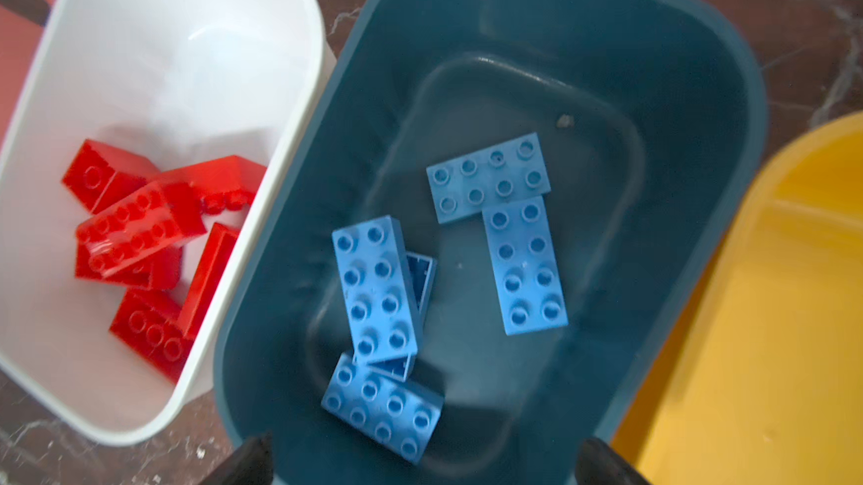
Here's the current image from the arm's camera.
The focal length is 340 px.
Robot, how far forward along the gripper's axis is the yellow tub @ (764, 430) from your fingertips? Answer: About 5.1 centimeters along the axis.
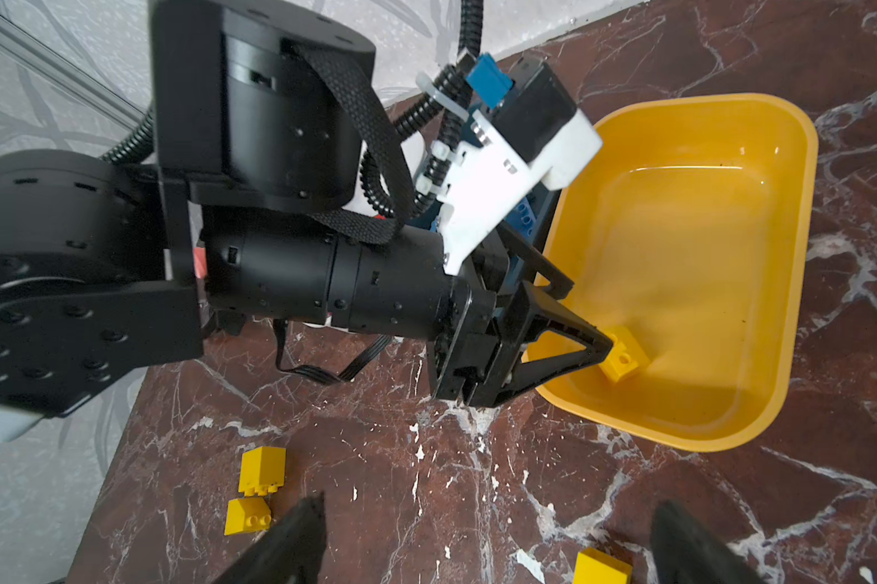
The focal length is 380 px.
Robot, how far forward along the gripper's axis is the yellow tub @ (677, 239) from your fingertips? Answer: About 24.7 centimeters along the axis.
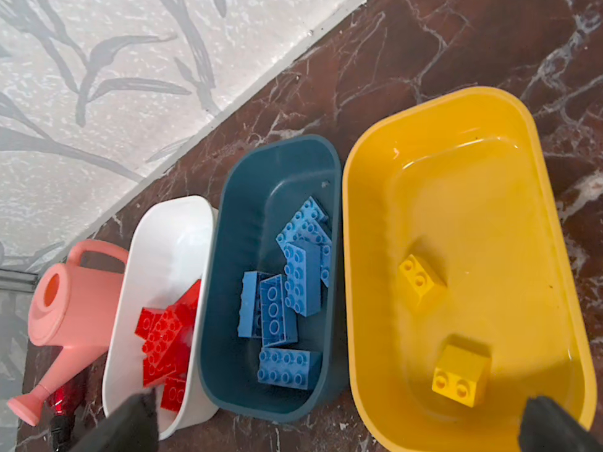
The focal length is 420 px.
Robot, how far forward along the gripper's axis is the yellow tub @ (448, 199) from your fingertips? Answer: About 26.8 centimeters along the axis.
